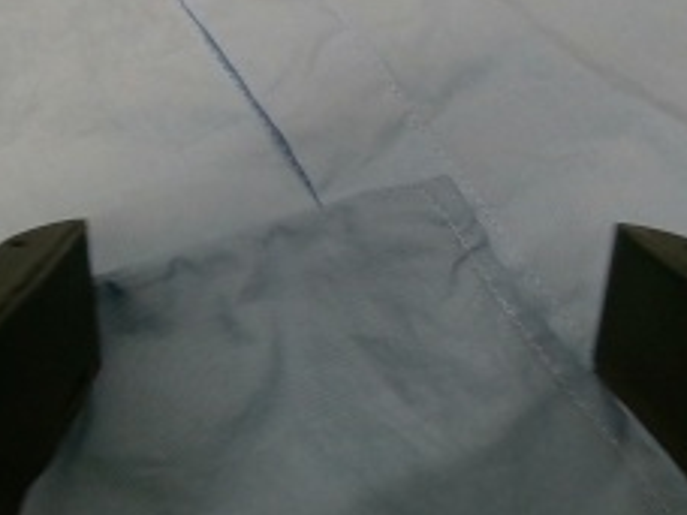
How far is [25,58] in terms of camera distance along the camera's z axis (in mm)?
112

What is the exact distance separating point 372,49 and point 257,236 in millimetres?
44

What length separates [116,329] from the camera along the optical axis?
0.10m

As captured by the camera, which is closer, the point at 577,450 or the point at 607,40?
the point at 577,450

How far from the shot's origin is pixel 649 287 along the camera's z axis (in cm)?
8.4

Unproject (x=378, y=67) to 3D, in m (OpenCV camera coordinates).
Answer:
(0.006, -0.036, 0.123)

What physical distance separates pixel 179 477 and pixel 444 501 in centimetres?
3.8

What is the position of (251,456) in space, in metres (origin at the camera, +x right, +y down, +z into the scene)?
(-0.014, 0.029, 0.096)

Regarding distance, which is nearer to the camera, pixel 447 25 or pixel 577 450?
pixel 577 450

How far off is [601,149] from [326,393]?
0.07 meters

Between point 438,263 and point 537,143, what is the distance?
1.28 inches

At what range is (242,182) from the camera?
0.362ft

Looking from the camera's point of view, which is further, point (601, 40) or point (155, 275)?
point (601, 40)

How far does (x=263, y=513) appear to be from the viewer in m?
0.09

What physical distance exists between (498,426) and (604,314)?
0.02m

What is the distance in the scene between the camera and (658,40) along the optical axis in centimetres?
13.5

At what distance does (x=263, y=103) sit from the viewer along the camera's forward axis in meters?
0.12

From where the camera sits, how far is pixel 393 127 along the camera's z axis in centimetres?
11.8

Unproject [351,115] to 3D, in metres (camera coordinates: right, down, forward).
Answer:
(0.001, -0.026, 0.118)

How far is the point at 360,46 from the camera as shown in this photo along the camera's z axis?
0.12 metres
